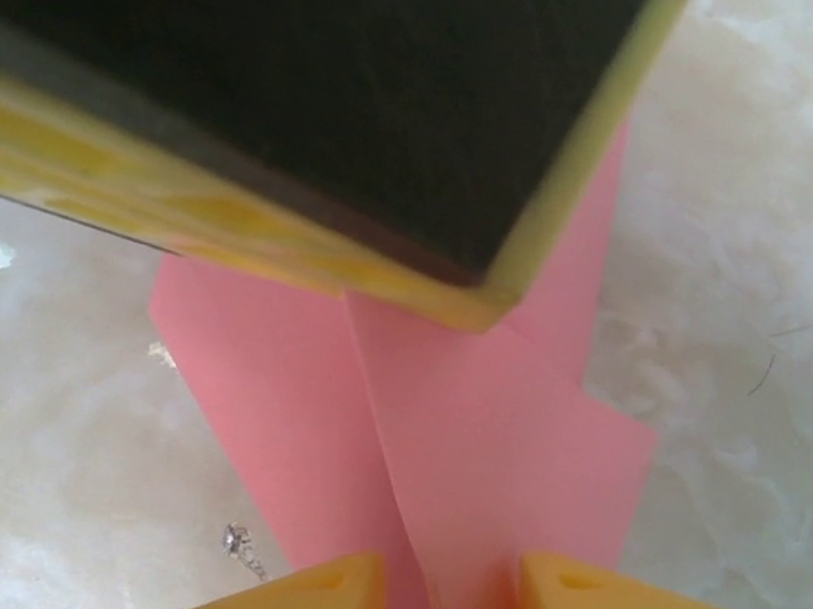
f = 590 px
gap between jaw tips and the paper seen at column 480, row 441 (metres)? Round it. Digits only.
0.05
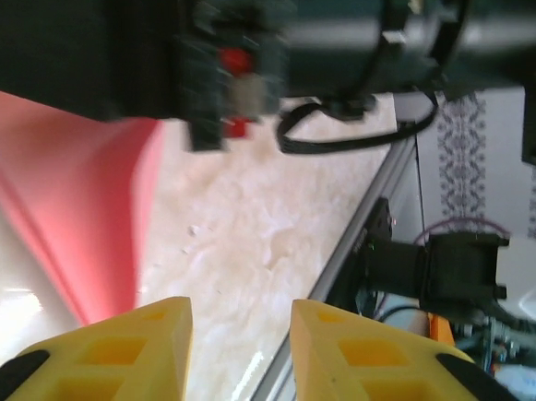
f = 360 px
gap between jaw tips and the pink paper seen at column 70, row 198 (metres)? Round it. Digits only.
0.10
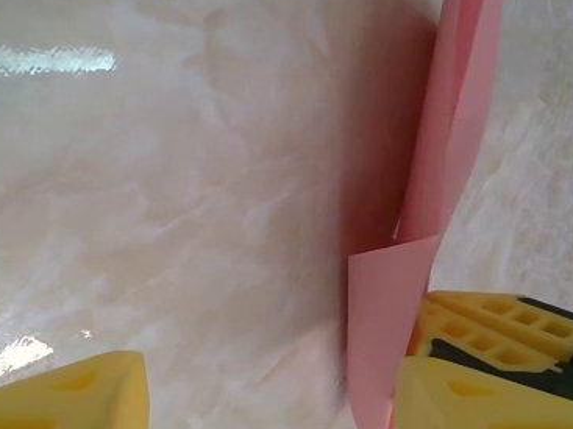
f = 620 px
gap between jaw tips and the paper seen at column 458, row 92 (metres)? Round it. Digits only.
0.14
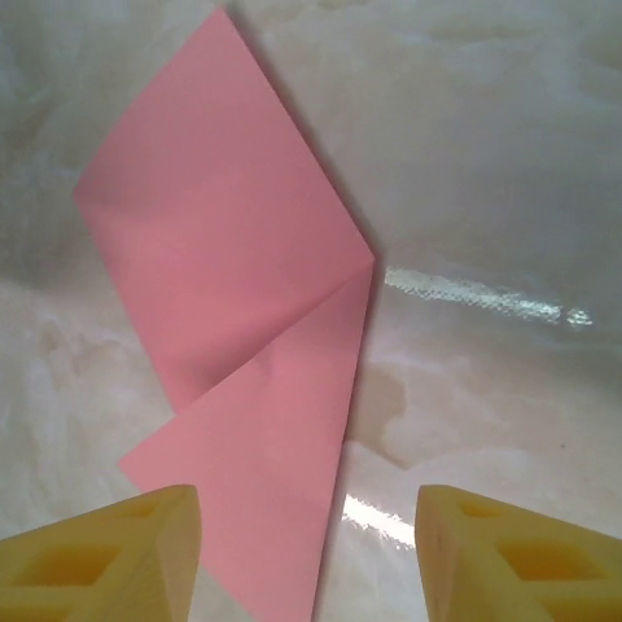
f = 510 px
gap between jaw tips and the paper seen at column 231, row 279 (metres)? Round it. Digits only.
0.09
